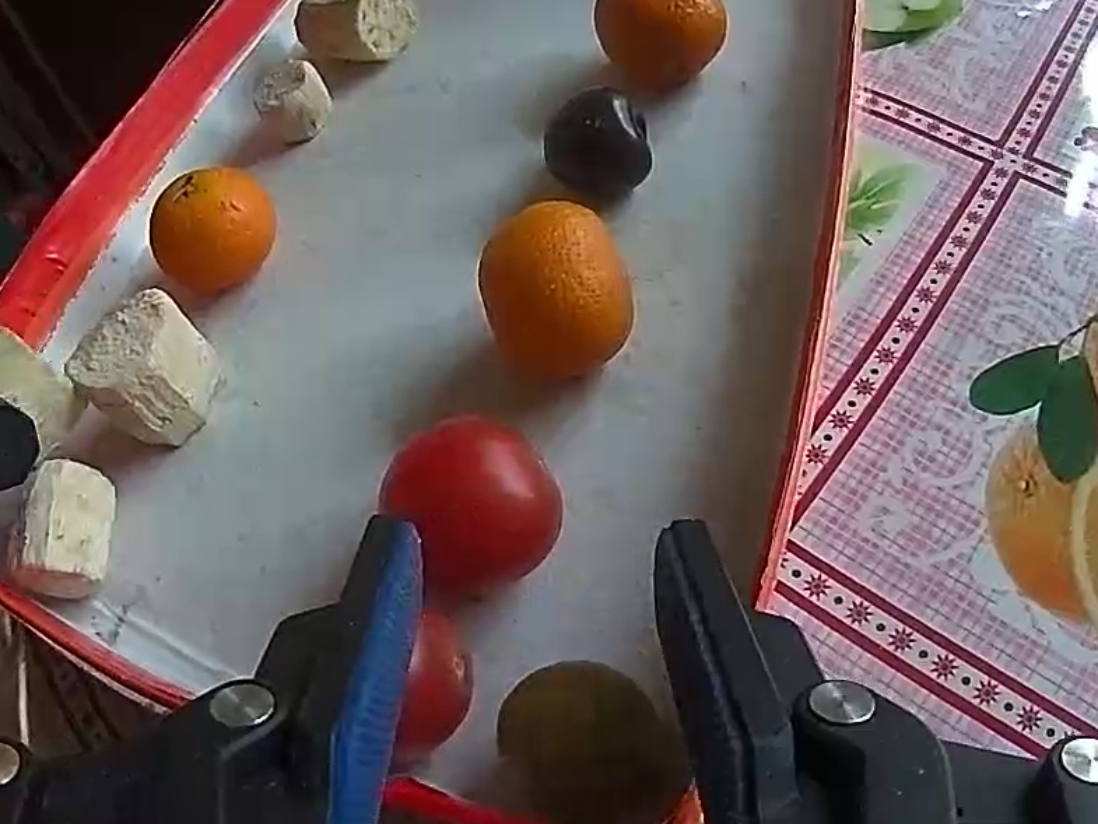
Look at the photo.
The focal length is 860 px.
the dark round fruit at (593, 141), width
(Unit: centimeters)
That'd be about 2.5 centimeters.
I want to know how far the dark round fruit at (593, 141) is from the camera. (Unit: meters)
Roughly 0.200 meters.
